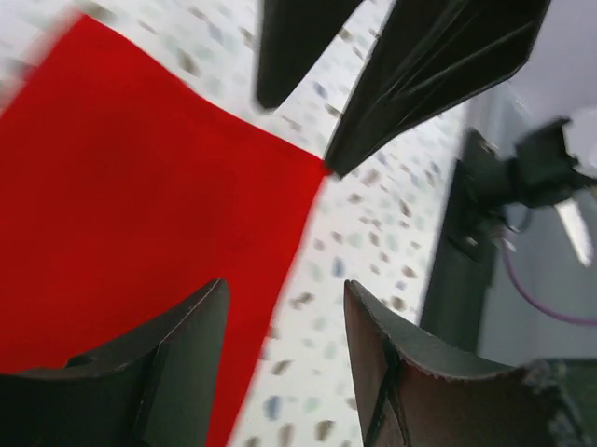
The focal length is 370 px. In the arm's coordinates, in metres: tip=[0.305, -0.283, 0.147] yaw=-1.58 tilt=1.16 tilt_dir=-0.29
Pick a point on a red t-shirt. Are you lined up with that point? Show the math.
Red t-shirt: pixel (140, 187)
Spot straight below the gripper: (189, 298)
Error right in the image ≈ -0.041 m
Error up in the image ≈ 0.074 m
Image right, in the arm's axes = (cos(yaw), sin(yaw)) = (cos(-1.58), sin(-1.58)) = (-0.009, -1.000)
Image up, in the arm's axes = (-sin(yaw), cos(yaw)) = (1.000, -0.009)
Move = error right × image right + error up × image up = -0.041 × (-0.009, -1.000) + 0.074 × (1.000, -0.009) = (0.074, 0.040) m
Target = tip + move = (0.305, -0.283) + (0.074, 0.040) = (0.379, -0.243) m
Length of the move = √(0.074² + 0.040²) = 0.084 m
Lined up (within 0.02 m)? 0.084 ≥ 0.02, so no
